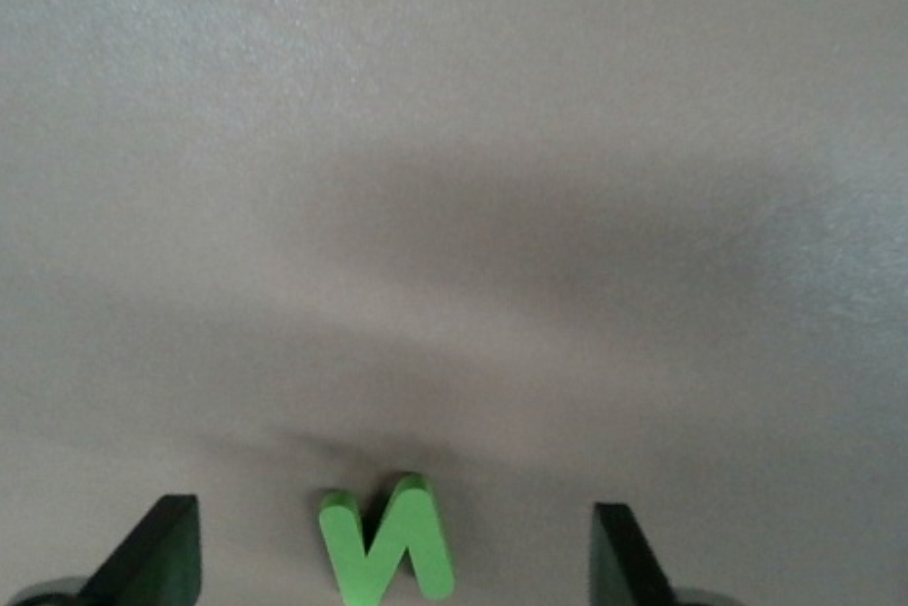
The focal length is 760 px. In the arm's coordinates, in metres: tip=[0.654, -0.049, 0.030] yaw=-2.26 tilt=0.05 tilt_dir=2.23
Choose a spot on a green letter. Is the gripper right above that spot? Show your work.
Green letter: pixel (365, 571)
Spot straight below the gripper: (403, 490)
Offset right in the image: about -0.012 m
Offset up in the image: about -0.024 m
Image right, in the arm's axes = (cos(yaw), sin(yaw)) = (cos(-2.26), sin(-2.26)) = (-0.636, -0.772)
Image up, in the arm's axes = (-sin(yaw), cos(yaw)) = (0.772, -0.636)
Move = offset right * image right + offset up * image up = -0.012 * (-0.636, -0.772) + (-0.024) * (0.772, -0.636) = (-0.011, 0.025) m
New position = tip + move = (0.654, -0.049) + (-0.011, 0.025) = (0.643, -0.024) m
Distance to move = sqrt((-0.011)^2 + 0.025^2) = 0.027 m
Lined up (within 0.02 m)? 0.027 >= 0.02, so no
